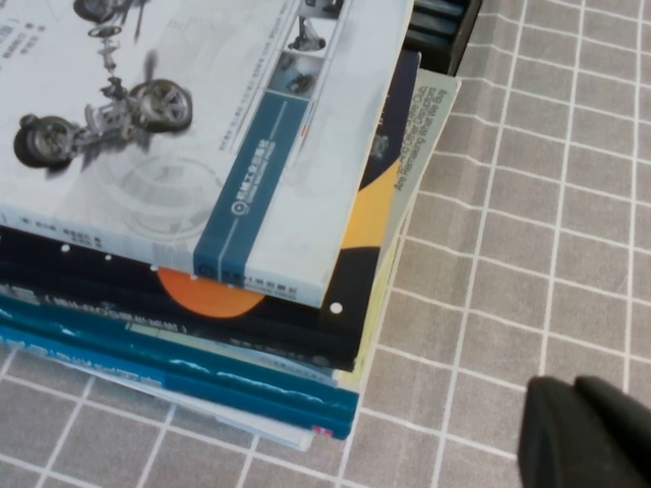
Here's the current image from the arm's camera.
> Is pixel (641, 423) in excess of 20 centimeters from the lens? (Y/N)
N
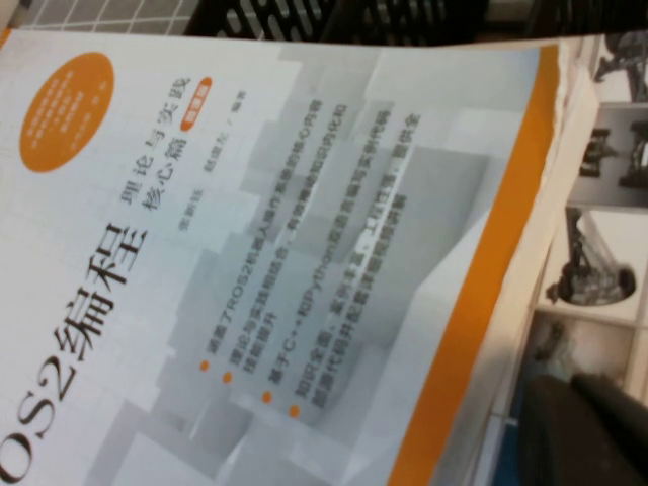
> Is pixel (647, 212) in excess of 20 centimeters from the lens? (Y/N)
N
